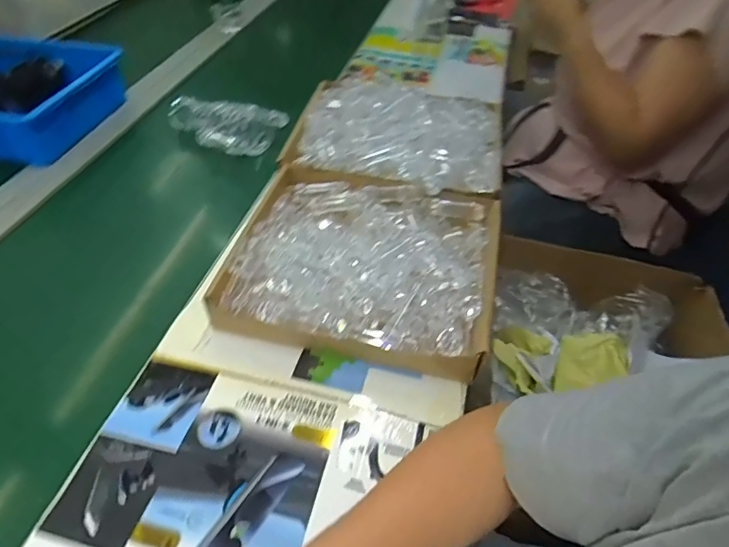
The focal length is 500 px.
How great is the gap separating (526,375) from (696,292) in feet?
0.96

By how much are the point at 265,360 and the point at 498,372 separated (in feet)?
1.17

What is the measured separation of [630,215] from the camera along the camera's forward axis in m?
0.88

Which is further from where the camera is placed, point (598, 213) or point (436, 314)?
point (598, 213)

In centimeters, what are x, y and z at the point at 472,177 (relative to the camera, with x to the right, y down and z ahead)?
(15.1, -13.4, 70.0)

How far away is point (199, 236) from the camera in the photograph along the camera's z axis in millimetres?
865

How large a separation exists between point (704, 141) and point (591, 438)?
0.67 metres

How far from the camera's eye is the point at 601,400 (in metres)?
0.35

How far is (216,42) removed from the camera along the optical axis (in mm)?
1201

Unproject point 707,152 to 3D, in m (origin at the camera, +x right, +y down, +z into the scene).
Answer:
(0.547, -0.193, 0.797)

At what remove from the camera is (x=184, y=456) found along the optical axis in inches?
18.39

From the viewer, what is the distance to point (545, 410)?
0.38 m

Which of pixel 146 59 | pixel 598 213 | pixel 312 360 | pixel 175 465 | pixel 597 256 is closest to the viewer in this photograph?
pixel 175 465

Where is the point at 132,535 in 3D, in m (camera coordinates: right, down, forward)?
(-0.193, 0.218, 0.416)

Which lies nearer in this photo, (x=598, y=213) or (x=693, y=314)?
(x=693, y=314)

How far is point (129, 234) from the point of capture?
2.809 feet

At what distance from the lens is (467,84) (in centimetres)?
112.4

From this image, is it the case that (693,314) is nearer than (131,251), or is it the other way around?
(693,314)

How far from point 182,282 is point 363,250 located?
0.43 m

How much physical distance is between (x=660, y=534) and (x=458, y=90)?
1024mm

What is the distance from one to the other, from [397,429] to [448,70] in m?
0.87

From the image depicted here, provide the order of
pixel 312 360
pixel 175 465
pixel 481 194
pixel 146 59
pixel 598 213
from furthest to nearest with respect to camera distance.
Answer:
pixel 146 59, pixel 598 213, pixel 481 194, pixel 312 360, pixel 175 465

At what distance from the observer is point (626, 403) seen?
1.067ft
